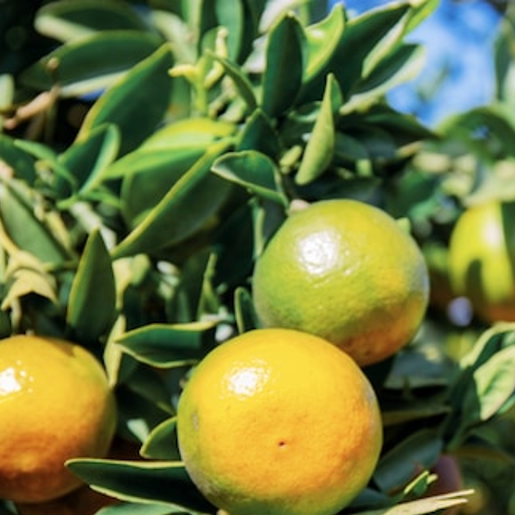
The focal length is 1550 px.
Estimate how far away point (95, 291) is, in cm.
54.3
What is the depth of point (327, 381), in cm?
49.9
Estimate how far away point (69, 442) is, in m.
0.526
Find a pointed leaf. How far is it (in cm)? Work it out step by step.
Location: (143, 482)
Edges: (67, 464), (213, 507)
Size in pixels = √((213 - 67)² + (507 - 464)²) = 152 px
Physical size ≈ 5.1 cm
Depth = focal length × physical size / size in pixels = 1550 × 5.1 / 152 = 52.0 cm
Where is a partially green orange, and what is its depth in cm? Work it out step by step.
Location: (279, 427)
Edges: (184, 387), (375, 467)
Size in pixels = √((375 - 184)² + (467 - 387)²) = 207 px
Physical size ≈ 6.6 cm
Depth = focal length × physical size / size in pixels = 1550 × 6.6 / 207 = 49.4 cm
